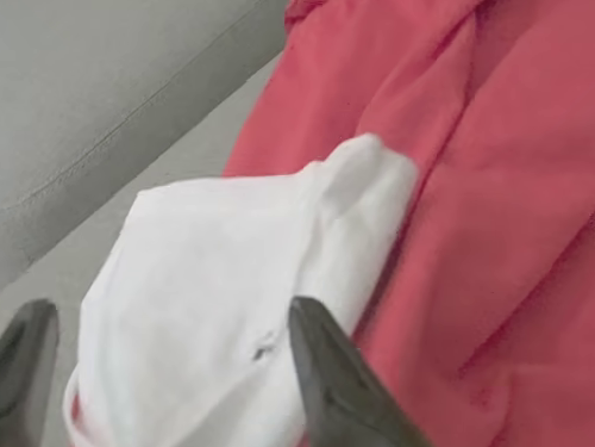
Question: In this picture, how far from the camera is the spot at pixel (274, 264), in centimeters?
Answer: ~15.3 cm

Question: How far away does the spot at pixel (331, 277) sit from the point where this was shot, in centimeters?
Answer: ~14.1 cm

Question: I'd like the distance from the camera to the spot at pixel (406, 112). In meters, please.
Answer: ~0.198 m

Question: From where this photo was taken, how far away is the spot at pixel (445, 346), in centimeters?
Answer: ~14.4 cm

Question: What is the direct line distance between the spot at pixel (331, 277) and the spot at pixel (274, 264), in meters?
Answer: ~0.018 m

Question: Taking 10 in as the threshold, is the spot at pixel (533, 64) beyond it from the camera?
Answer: no

